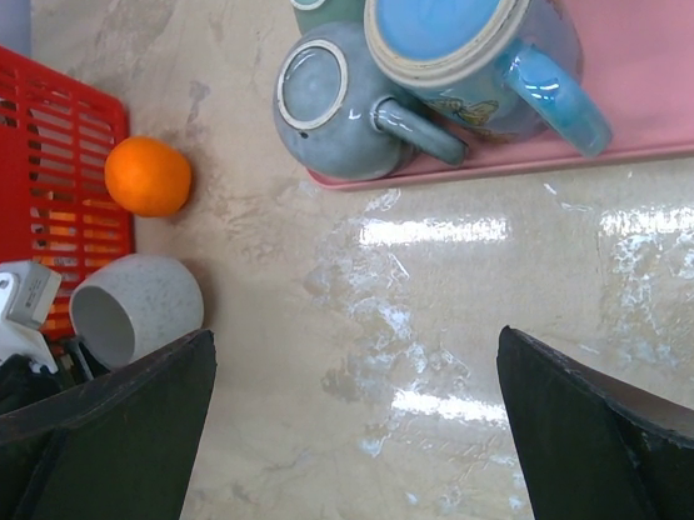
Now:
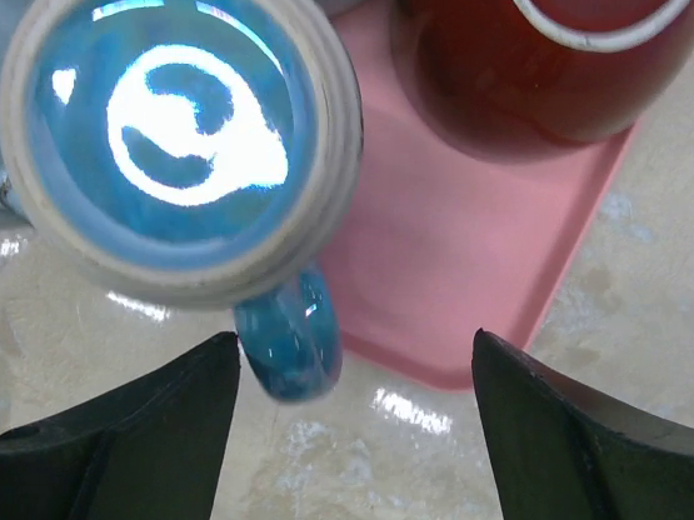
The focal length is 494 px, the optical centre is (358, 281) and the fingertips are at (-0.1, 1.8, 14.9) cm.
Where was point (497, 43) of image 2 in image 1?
out of view
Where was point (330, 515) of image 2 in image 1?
[688, 315]
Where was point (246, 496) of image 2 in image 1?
[601, 324]
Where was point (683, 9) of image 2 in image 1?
out of view
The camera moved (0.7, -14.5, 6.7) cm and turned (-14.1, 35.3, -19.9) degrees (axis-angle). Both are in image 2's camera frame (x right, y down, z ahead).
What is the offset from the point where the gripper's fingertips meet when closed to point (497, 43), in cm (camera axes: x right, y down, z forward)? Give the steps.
Match in image 1: out of view, so can't triangulate
Depth by eye ≈ 14.2 cm
Right of the camera = (x - centre x) · depth / focal length = (497 - 358) · 14.2 / 494 = 4.0 cm
Down from the camera = (y - centre y) · depth / focal length = (43 - 281) · 14.2 / 494 = -6.8 cm
Offset = (right, down, depth) - fingertips = (4.0, -6.8, 14.2) - (-0.1, 1.8, 14.9) = (4.1, -8.6, -0.7) cm
If I closed now, would that point be between the fingertips? no
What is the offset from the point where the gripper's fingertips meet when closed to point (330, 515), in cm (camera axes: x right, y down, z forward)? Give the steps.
Match in image 1: (688, 315)
Lens distortion: small
Without the rotation = (688, 315) rotated by (14.1, -35.3, 19.9) degrees = (343, 240)
Parallax in y = 240 - 515 = -275 px
Pixels from centre = 240 - 281 = -41 px
Depth = (focal length · move down - pixels from centre · move ahead) / parallax = (494 · (-14.5) - (-41) · 6.7) / (-275) = (-7163 - (-274.7)) / (-275) = -6888.3 / (-275) = 25.0 cm
Right of the camera ≈ -1.4 cm
Down from the camera ≈ 12.0 cm
Offset = (right, down, depth) - fingertips = (-1.4, 12.0, 25.0) - (-0.1, 1.8, 14.9) = (-1.3, 10.2, 10.1) cm
If I closed now, would that point be between the fingertips? no
